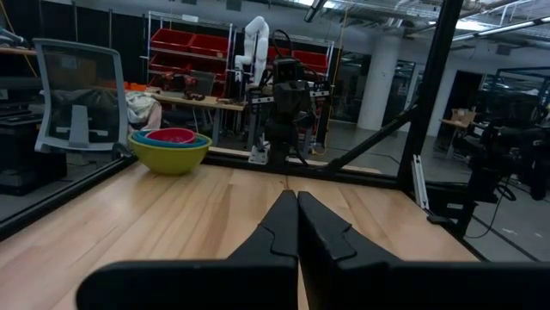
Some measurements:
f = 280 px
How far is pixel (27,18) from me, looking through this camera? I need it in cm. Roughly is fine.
roughly 372 centimetres
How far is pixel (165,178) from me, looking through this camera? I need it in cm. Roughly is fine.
roughly 65 centimetres
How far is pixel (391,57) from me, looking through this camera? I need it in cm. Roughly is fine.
roughly 491 centimetres
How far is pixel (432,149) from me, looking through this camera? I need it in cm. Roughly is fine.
roughly 496 centimetres
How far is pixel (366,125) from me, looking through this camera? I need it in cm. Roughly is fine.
roughly 518 centimetres
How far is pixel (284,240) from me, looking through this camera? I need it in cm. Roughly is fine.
roughly 7 centimetres
